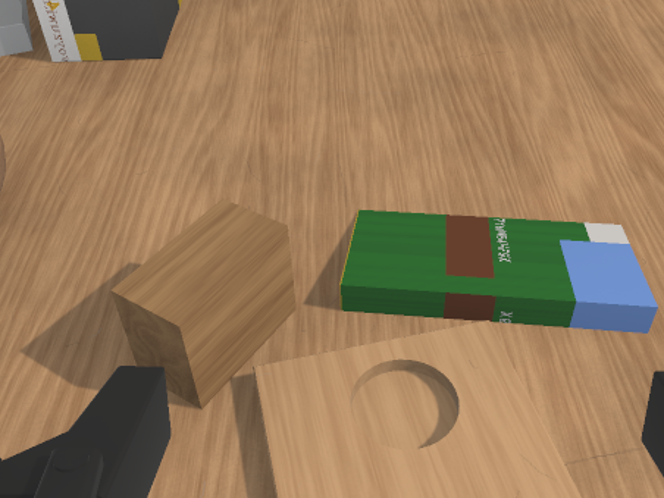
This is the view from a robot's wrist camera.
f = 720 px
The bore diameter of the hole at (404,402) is 3cm.
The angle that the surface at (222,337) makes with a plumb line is 0°.
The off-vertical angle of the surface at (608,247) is 77°.
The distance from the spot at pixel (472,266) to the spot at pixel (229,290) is 9cm.
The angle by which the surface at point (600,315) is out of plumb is 0°.
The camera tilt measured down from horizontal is 42°.
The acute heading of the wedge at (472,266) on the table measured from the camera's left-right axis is 8°.
